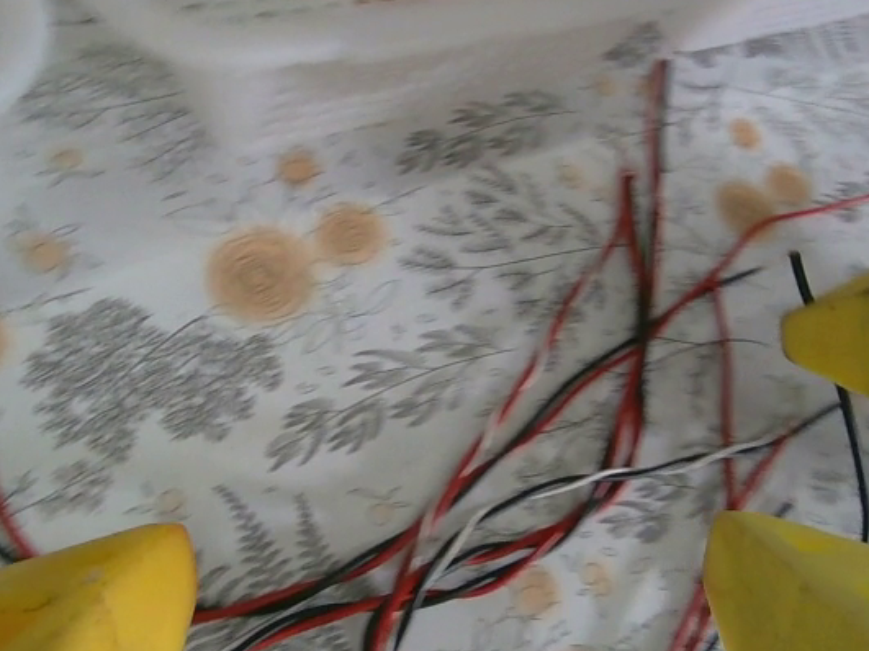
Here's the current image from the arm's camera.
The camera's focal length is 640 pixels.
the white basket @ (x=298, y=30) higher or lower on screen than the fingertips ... higher
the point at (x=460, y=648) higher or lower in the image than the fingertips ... lower
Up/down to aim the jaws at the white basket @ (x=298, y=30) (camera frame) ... up
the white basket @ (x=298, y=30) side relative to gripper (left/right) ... left
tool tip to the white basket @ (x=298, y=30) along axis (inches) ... 4.7
